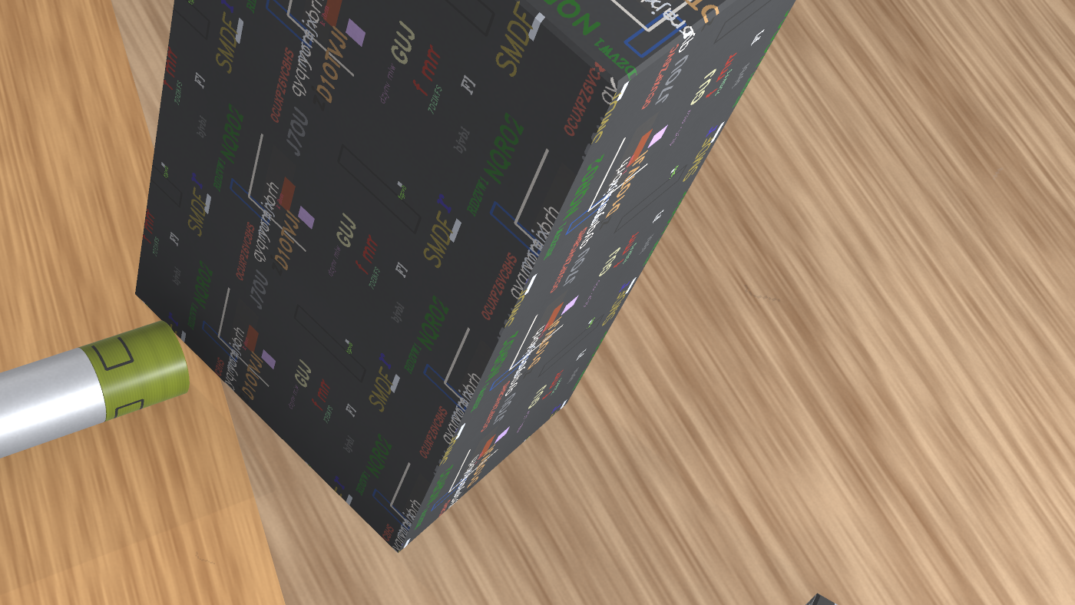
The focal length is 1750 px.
Q: How far does the surface at (501, 273) sit from the surface at (507, 141), in mm? Just the number.
A: 32
Q: am i right that the surface at (318, 355) is further from camera than the surface at (501, 273)
A: yes
Q: How far does the surface at (323, 1) sit from the surface at (318, 355), in mm? Just the number.
A: 100
Q: Which is the more distant of the surface at (163, 197) and the surface at (507, 141)?
A: surface at (163, 197)
Q: Which is further off, the surface at (993, 379) or the surface at (392, 43)?
A: surface at (993, 379)
Q: i need the depth for the surface at (323, 1)
(in mm) Just the number.
A: 309
